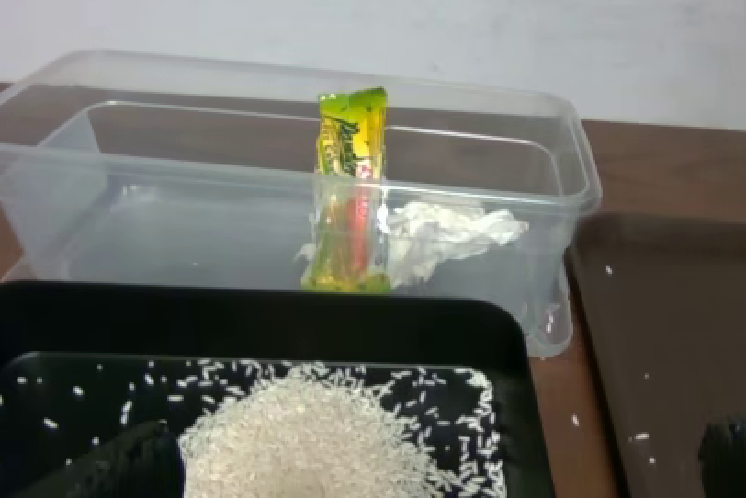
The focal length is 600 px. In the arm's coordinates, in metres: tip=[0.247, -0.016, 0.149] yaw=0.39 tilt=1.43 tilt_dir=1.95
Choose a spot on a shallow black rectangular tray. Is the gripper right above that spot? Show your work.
Shallow black rectangular tray: at (125, 326)
Spot straight below the gripper: below the image
Gap right in the image ~ -0.146 m
Gap up in the image ~ 0.164 m
Image right, in the arm's axes = (cos(yaw), sin(yaw)) = (cos(0.39), sin(0.39)) = (0.925, 0.380)
Image up, in the arm's axes = (-sin(yaw), cos(yaw)) = (-0.380, 0.925)
Move = gap right * image right + gap up * image up = -0.146 * (0.925, 0.380) + 0.164 * (-0.380, 0.925) = (-0.197, 0.096) m
New position = tip + move = (0.247, -0.016) + (-0.197, 0.096) = (0.050, 0.080) m
Distance to move = sqrt((-0.197)**2 + 0.096**2) = 0.219 m
Lined up (within 0.02 m)? 0.219 >= 0.02, so no
